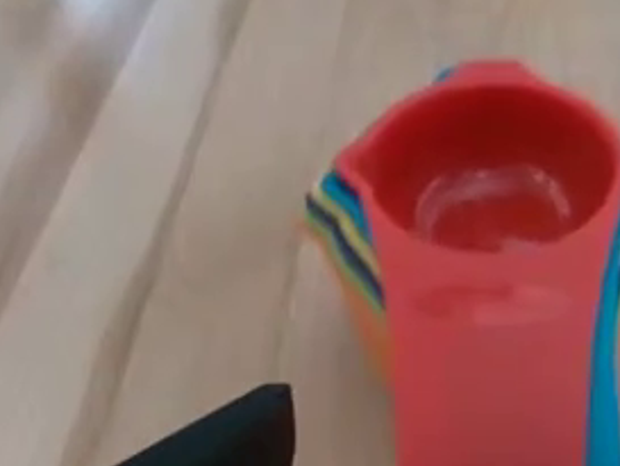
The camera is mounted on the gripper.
How far back from the lens is the red cup seen at 503,192? In centimeters, please.
18.2 centimetres.

Point 587,80 is how far from the camera? In centimeters, please.
28.0 centimetres.

Say the depth of point 91,201. In centimeters, please.
28.2 centimetres.

Does the camera see point 71,398 from a shorter distance than point 419,464? Answer yes or no.
No.

how far away is point 566,330 from the camera in this shot
In centimeters, please.
12.9 centimetres.

Depth to point 114,201, please. In centimeters, please.
28.0 centimetres.

From the camera, how far is point 468,87? In centimeters, please.
18.1 centimetres.

